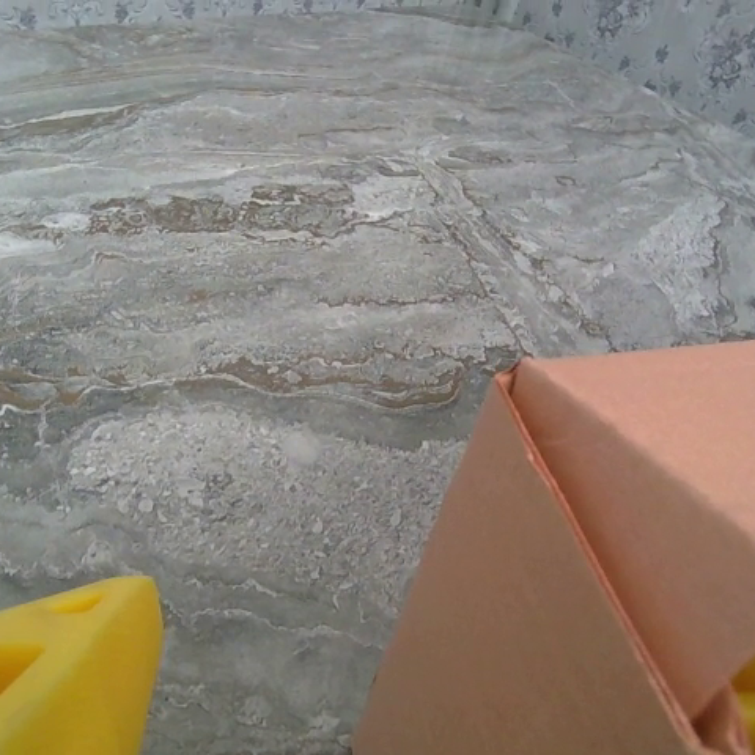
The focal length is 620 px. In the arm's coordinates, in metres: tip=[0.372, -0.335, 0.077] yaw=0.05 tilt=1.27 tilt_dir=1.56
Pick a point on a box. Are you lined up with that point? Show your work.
Box: at (628, 538)
Going straight down, the gripper lands at: (288, 732)
Gap right in the picture ≈ 0.022 m
Gap up in the picture ≈ -0.010 m (as if seen from straight overhead; perspective puts the point's pixel above the landing spot)
Picture right, in the arm's axes = (cos(yaw), sin(yaw)) = (cos(0.05), sin(0.05)) = (0.999, 0.050)
Picture up, in the arm's axes = (-sin(yaw), cos(yaw)) = (-0.050, 0.999)
Move = gap right · picture right + gap up · picture up = 0.022 · (0.999, 0.050) + (-0.010) · (-0.050, 0.999) = (0.022, -0.009) m
Goal = tip + move = (0.372, -0.335) + (0.022, -0.009) = (0.394, -0.344) m
Length of the move = √(0.022² + (-0.009)²) = 0.024 m
Lined up (within 0.02 m)? 0.024 ≥ 0.02, so no
